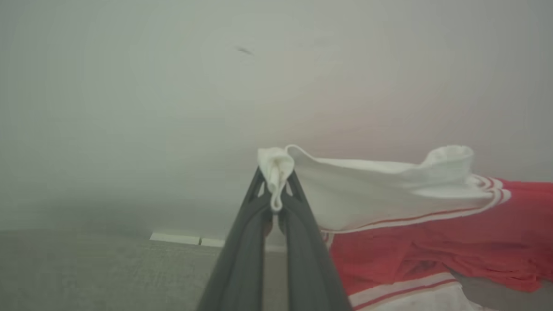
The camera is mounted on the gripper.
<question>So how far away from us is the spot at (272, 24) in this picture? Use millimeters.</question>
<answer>approx. 222 millimeters</answer>
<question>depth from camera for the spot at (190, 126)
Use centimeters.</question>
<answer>approx. 29.7 centimeters</answer>
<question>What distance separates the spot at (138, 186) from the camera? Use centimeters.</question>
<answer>approx. 37.1 centimeters</answer>
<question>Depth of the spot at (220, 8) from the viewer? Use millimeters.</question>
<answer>approx. 218 millimeters</answer>
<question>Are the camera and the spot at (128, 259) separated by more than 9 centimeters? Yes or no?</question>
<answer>yes</answer>
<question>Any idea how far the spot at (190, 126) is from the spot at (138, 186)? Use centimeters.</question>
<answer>approx. 16.2 centimeters</answer>
